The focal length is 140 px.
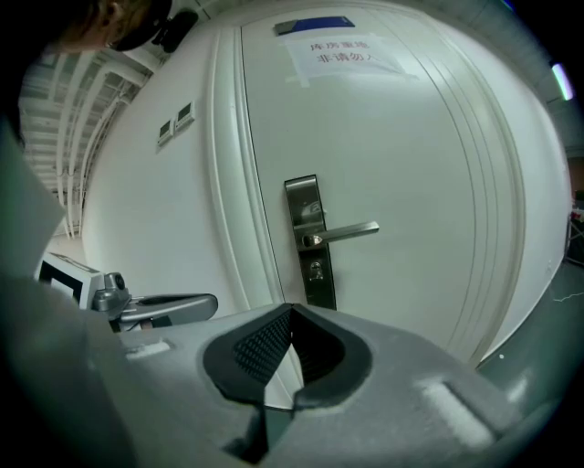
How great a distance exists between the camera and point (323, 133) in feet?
0.85

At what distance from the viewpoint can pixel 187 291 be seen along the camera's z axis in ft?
1.29

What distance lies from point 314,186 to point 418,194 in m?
0.24

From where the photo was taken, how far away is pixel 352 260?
0.936 feet

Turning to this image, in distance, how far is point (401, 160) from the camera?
0.766 feet

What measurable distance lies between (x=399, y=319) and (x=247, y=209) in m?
0.48

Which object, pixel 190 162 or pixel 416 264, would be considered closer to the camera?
pixel 416 264

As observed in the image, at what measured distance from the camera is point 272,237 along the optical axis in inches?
12.34

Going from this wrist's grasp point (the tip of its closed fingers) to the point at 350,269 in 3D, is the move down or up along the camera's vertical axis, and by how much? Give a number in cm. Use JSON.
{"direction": "down", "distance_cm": 2.6}

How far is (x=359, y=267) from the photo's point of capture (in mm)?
284

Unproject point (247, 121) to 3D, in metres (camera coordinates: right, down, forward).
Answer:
(-0.112, -0.283, 0.282)

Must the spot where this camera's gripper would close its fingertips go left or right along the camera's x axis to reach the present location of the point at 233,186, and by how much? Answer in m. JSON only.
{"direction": "left", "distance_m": 0.130}

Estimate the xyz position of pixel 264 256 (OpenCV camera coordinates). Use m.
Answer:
(-0.066, 0.053, 0.318)

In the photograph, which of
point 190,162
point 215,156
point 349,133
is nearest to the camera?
point 349,133

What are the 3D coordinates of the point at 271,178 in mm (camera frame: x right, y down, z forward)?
(-47, -123, 295)

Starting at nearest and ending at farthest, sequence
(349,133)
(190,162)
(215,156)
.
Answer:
(349,133) → (215,156) → (190,162)

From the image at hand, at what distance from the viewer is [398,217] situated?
0.831 feet

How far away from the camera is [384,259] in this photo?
0.27 m

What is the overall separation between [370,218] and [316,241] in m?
0.14

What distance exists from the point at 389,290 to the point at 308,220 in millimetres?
254

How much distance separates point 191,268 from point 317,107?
1.837 ft

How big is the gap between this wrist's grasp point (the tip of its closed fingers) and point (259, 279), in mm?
233

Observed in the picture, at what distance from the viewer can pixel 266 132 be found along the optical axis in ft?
0.92

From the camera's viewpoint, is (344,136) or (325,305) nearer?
(344,136)

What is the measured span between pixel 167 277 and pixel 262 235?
0.45 metres

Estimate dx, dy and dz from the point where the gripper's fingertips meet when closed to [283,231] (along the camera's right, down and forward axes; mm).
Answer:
(-13, -57, 200)

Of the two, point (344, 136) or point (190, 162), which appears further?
point (190, 162)
